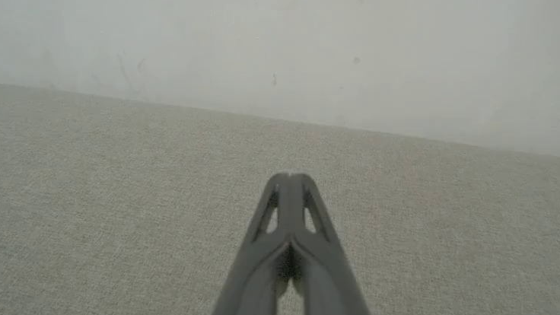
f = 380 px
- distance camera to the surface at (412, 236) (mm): 300
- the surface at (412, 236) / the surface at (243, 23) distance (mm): 397
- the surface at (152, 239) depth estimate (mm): 284
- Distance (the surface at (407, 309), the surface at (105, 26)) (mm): 597
